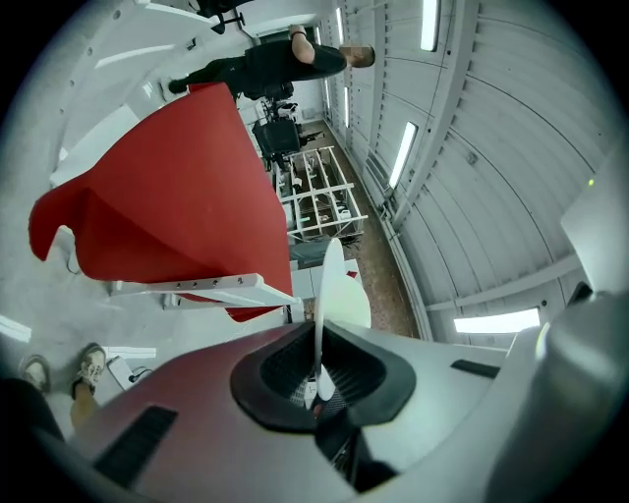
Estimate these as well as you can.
(1) distance camera the surface at <439, 151>
Use a full sentence.
Solution: The distance between the camera and the surface at <439, 151> comes out to 1.34 m.
(2) Between the surface at <197, 321> and the surface at <295, 198>, which is further from where the shot was taken? Use a full sentence.
Solution: Measured from the camera, the farther of the surface at <295, 198> and the surface at <197, 321> is the surface at <295, 198>.
(3) is the surface at <398, 283> closer than 1 m to the camera
Solution: No
(4) In the actual world, the surface at <398, 283> is how far from the surface at <439, 151>? Use a full sentence.
Solution: The distance separating the surface at <398, 283> and the surface at <439, 151> is roughly 2.21 m.
(5) please estimate depth for the surface at <377, 301>
Use a full sentence.
Solution: Measured from the camera, the surface at <377, 301> is 2.43 m away.
(6) Camera-to-surface at <213, 206> range? Use a full sentence.
Solution: In this image, the depth of the surface at <213, 206> is roughly 0.26 m.
(7) what is distance of the surface at <292, 218> to the camera
Use a full sentence.
Solution: The estimated depth of the surface at <292, 218> from the camera is 2.90 m.
